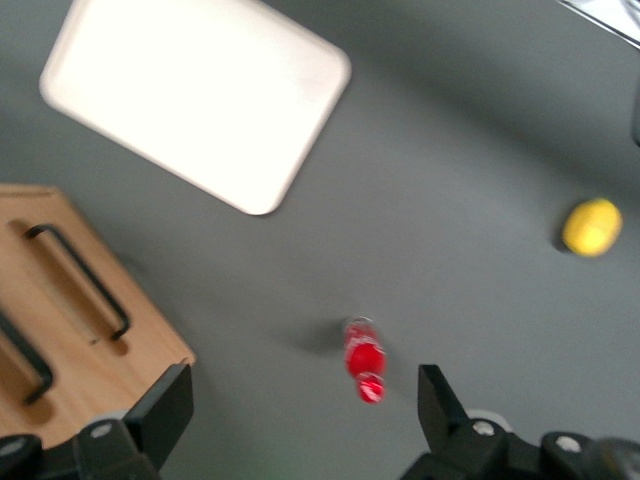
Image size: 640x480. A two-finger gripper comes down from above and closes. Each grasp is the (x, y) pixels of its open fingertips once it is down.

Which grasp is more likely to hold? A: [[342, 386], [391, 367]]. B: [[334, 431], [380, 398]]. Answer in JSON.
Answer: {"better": "A", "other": "misses"}

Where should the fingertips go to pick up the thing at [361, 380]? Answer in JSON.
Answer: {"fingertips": [[348, 384], [388, 374]]}

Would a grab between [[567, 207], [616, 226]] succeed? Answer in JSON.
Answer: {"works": true}

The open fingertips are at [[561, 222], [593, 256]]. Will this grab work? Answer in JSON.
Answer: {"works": true}

